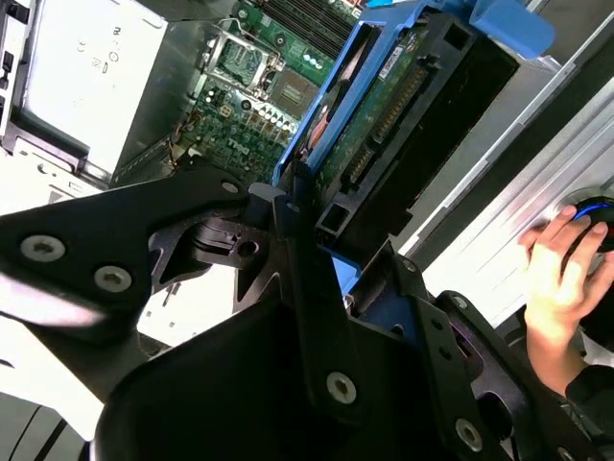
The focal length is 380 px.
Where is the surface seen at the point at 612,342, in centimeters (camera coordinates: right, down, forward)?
(68.1, 25.3, 83.4)

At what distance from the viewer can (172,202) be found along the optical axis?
93mm

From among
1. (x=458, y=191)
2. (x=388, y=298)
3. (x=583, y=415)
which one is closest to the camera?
(x=388, y=298)

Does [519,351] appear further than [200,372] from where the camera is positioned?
Yes

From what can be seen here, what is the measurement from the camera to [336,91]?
0.168m

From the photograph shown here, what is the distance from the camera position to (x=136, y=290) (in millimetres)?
68

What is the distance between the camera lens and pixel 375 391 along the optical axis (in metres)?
0.076

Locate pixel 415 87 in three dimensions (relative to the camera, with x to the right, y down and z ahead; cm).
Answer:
(3.0, -3.9, 10.4)

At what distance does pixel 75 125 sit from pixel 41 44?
0.056 metres

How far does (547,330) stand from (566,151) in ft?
0.839

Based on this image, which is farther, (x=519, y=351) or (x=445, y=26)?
(x=519, y=351)

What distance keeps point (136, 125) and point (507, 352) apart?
29.5 cm

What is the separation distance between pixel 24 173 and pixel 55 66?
0.090m

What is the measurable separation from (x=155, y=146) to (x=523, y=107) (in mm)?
330

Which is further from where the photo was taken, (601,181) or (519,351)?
(519,351)

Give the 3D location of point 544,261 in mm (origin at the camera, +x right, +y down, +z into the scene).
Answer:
(285, 40, 449)

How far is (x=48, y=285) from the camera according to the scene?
6.1cm

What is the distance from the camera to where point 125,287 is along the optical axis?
0.068m

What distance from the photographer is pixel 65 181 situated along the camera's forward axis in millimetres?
297

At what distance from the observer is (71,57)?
0.265 meters

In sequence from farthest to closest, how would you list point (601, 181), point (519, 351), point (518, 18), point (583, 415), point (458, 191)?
1. point (519, 351)
2. point (583, 415)
3. point (601, 181)
4. point (458, 191)
5. point (518, 18)

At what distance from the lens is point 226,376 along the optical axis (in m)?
0.065

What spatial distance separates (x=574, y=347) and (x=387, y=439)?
2.205 feet
